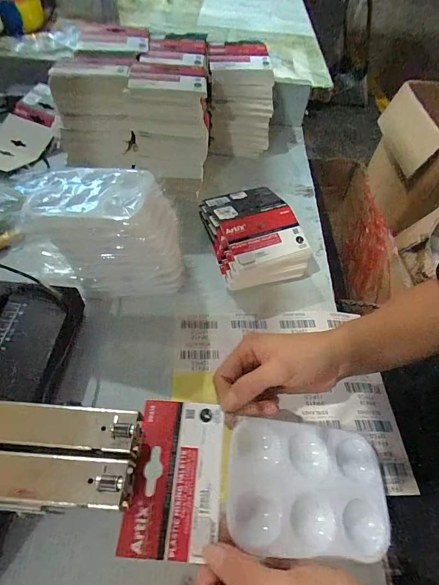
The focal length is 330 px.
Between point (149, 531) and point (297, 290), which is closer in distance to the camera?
point (149, 531)

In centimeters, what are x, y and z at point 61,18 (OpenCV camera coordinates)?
(-37.3, -64.9, 77.5)

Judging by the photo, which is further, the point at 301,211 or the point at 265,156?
the point at 265,156

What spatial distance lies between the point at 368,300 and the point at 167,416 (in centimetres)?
57.1

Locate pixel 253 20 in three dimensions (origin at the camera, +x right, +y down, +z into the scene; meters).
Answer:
(0.095, -0.758, 0.912)

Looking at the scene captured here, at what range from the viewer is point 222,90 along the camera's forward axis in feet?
1.749

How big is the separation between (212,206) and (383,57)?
240.5 centimetres

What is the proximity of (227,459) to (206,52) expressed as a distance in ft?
1.924

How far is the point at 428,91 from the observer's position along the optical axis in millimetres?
1358

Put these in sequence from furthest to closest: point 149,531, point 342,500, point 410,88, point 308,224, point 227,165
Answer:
point 410,88 → point 227,165 → point 308,224 → point 342,500 → point 149,531

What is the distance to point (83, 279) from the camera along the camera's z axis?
37.2 cm

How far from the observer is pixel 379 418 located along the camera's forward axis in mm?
347

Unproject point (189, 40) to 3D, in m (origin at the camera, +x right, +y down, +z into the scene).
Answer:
(-0.048, -0.408, 0.530)

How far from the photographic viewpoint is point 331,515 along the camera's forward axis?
23.6 cm

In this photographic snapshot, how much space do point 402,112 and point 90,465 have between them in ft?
5.317

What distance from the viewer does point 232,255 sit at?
397 mm

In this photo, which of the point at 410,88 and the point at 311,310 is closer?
the point at 311,310

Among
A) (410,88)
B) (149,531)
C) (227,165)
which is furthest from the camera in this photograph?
(410,88)

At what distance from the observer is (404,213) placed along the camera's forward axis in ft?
4.151

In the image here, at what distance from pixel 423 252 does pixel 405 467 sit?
1.417 feet

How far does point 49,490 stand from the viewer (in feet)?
0.618

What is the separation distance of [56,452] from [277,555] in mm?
157

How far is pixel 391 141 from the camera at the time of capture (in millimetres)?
1355
